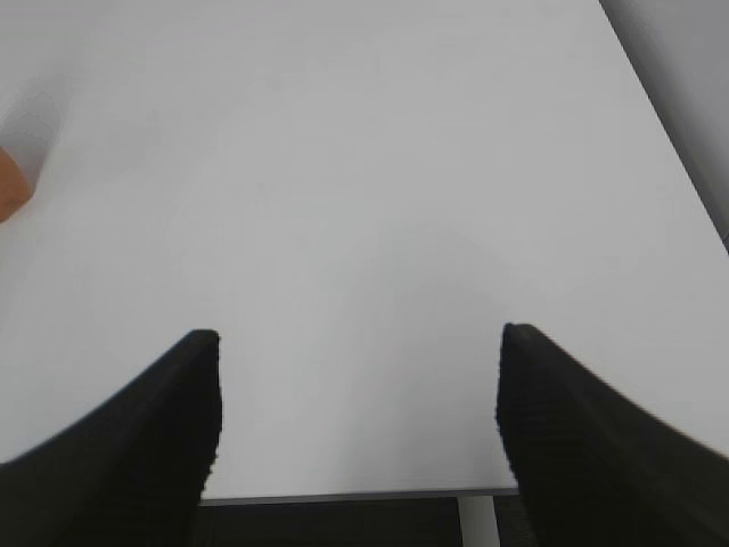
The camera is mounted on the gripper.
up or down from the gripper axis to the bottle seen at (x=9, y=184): down
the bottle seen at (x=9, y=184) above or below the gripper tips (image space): above
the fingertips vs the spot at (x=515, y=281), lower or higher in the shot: lower
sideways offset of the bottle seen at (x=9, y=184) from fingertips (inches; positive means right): -10
